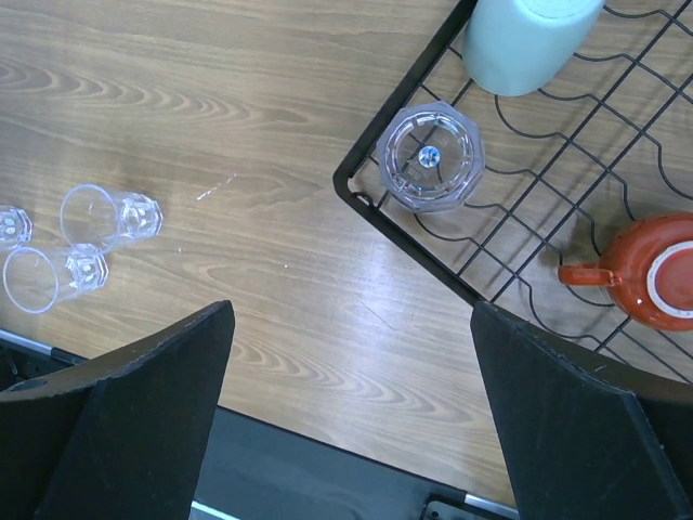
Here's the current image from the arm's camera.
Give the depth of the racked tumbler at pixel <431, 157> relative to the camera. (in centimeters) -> 26.5
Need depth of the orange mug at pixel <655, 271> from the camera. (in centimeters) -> 27.2
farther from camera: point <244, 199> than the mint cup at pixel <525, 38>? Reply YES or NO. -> YES
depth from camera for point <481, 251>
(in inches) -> 14.3
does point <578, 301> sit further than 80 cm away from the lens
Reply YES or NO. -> NO
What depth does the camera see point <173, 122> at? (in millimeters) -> 420
